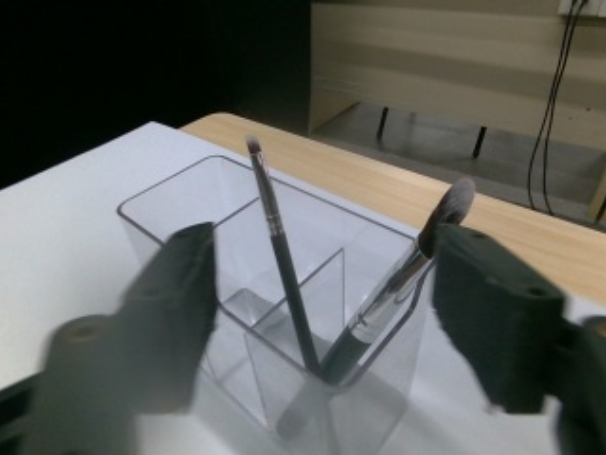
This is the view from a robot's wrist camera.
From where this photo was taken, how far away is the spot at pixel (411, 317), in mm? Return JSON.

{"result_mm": 143}

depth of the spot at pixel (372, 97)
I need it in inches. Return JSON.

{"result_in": 60.7}

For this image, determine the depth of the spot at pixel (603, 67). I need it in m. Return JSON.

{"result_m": 1.089}

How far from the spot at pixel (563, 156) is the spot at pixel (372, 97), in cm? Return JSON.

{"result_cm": 79.7}

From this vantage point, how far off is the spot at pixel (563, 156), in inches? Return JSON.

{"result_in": 64.3}

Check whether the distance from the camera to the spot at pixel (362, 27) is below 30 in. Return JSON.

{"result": false}

